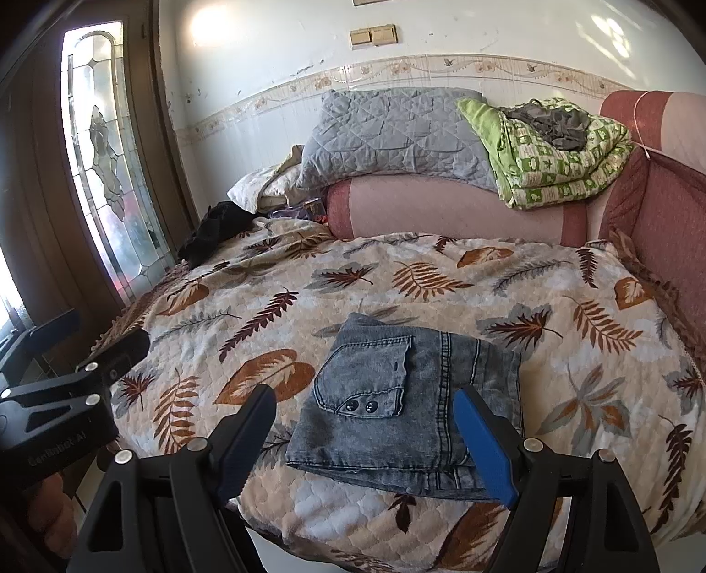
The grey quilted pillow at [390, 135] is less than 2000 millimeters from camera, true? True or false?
True.
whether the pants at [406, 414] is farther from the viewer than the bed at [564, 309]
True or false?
False.
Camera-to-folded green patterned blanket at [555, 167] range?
494 millimeters.
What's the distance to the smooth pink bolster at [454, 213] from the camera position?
724 millimeters.
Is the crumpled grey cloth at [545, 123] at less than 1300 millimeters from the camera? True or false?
True.
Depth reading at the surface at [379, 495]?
233 millimeters.
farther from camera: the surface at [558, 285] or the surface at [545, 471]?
The surface at [558, 285].
